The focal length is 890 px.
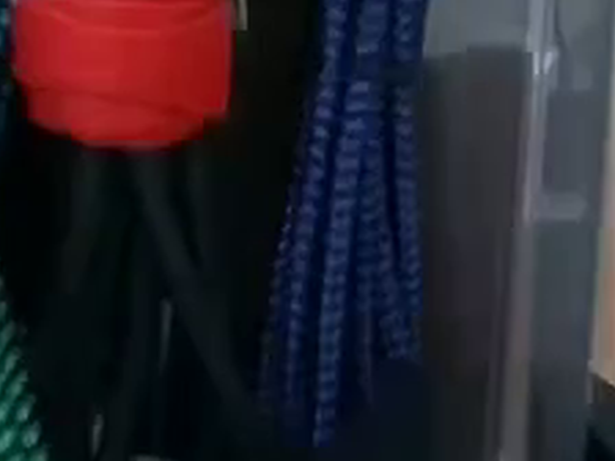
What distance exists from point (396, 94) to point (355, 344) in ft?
0.105

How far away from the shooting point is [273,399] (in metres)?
0.111

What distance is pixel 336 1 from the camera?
0.112m

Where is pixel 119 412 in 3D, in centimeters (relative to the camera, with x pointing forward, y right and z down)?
(11.2, -2.3, 2.2)

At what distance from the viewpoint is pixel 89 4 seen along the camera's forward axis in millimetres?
107

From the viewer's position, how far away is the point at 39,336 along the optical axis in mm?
112

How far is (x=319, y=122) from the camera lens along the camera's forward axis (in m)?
0.111

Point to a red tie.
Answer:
[122, 42]

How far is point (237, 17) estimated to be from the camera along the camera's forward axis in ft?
0.385

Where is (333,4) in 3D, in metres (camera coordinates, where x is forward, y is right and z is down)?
(0.112, 0.004, -0.028)

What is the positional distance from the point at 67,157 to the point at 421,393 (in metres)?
0.052

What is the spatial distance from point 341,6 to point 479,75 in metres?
0.019

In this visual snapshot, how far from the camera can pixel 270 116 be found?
0.118 m

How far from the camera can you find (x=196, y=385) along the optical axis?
113 millimetres

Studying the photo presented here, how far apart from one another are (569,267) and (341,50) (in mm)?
39
